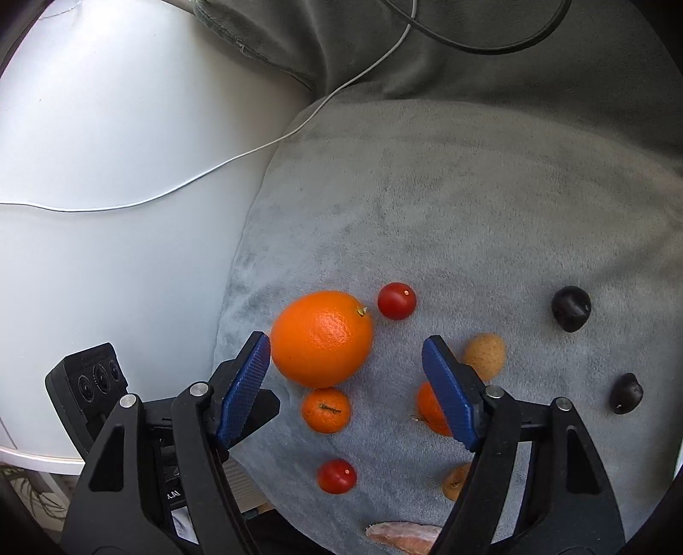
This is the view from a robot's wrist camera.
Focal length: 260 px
### How far is the small mandarin at pixel (327,410) from me, looking through this camera, in inches? Return JSON.
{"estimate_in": 6.6}

### the depth at the big orange at pixel (320,337), in inches? Return JSON.
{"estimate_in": 5.9}

### how far is it the small mandarin at pixel (327,410) to the big orange at pixel (320,337)
(Unit: inches) Return JSON.
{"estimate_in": 2.5}

### How much distance separates the camera from point (406,190), in inches? Return JSON.
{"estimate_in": 7.2}

### How far off is point (147,108) from whoever took this picture, in inches? Return JSON.
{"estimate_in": 6.6}

